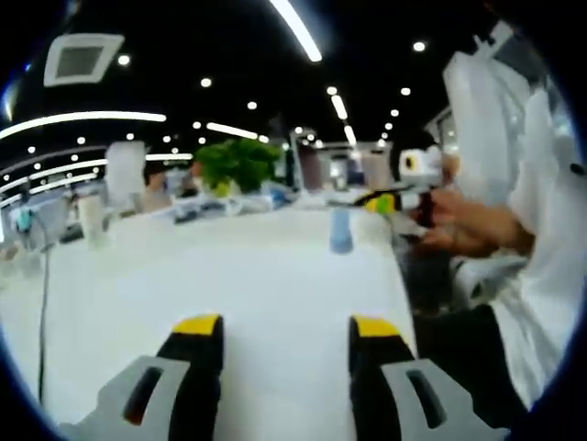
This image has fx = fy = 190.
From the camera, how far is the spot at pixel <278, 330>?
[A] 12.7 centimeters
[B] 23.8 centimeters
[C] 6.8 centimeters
[A] 12.7 centimeters
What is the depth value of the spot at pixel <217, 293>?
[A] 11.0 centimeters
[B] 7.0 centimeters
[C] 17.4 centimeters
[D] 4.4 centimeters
[C] 17.4 centimeters
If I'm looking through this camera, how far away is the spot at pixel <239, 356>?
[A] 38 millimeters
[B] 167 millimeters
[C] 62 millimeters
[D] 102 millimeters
[D] 102 millimeters
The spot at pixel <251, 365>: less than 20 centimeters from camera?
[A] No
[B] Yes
[B] Yes
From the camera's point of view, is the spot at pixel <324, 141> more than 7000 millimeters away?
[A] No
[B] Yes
[A] No
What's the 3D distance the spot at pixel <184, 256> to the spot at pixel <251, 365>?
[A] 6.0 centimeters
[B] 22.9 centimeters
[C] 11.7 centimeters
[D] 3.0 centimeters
[B] 22.9 centimeters
